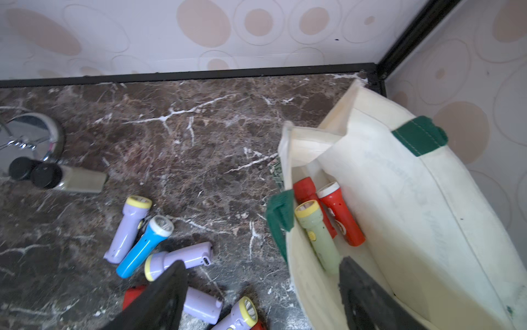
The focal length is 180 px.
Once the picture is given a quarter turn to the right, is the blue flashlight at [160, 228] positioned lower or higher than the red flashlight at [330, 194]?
higher

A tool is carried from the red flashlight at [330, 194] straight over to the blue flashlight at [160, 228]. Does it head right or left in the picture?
left

